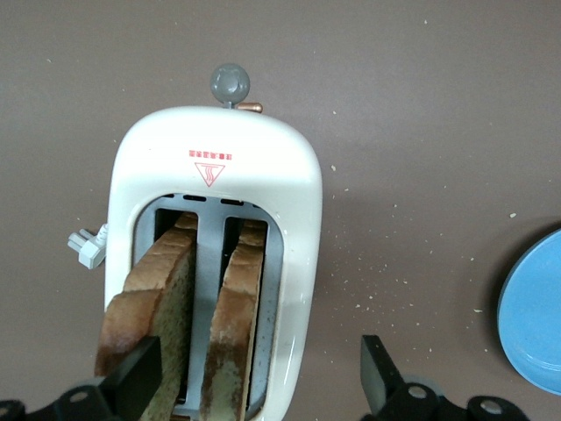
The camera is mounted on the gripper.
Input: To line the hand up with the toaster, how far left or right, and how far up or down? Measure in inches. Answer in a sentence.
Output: Adjust 1.0 inches left and 4.0 inches up.
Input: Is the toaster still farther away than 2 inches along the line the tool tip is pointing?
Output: no
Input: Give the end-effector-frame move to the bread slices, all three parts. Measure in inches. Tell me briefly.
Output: Should be 0.4 inches left, 0.6 inches up and 0.7 inches back.
